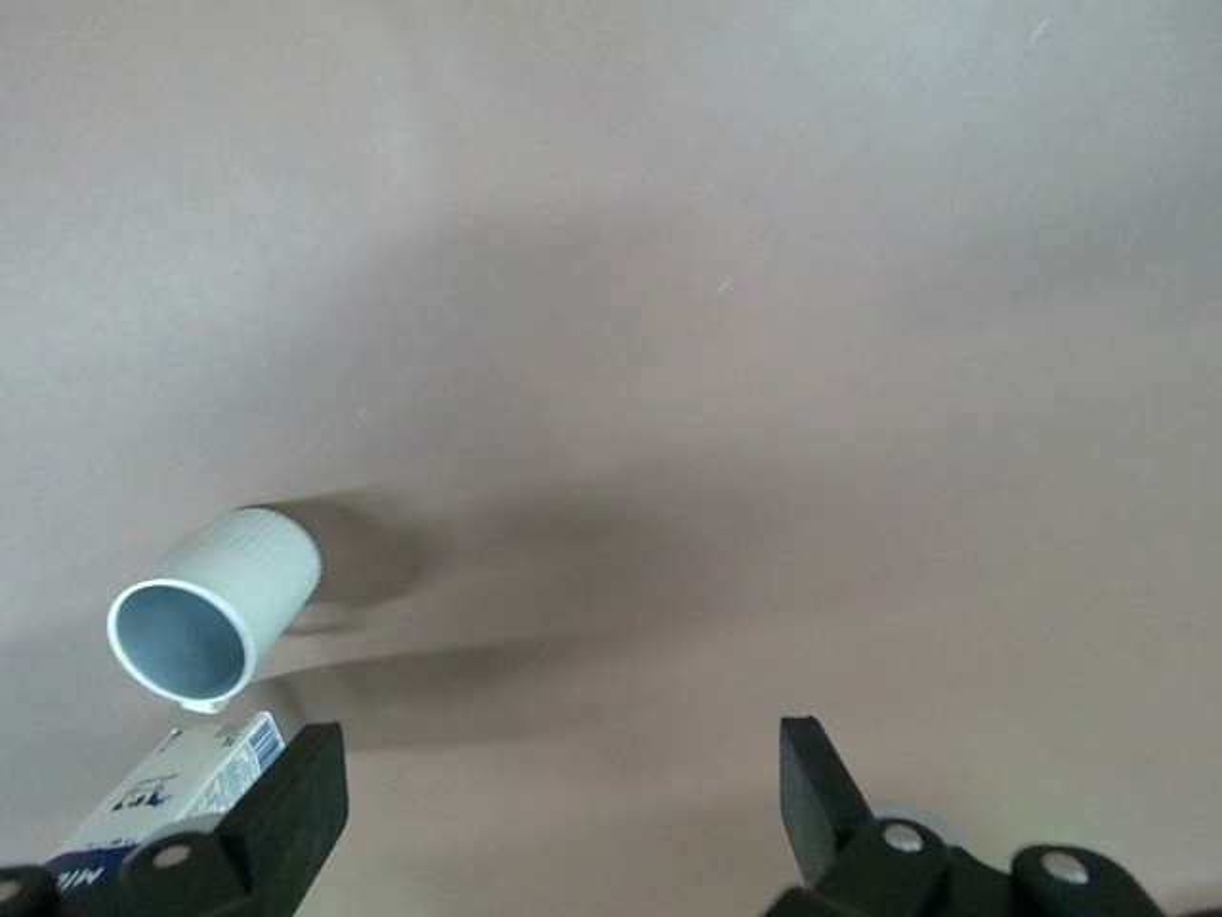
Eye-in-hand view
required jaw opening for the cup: 75 millimeters
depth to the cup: 442 millimeters
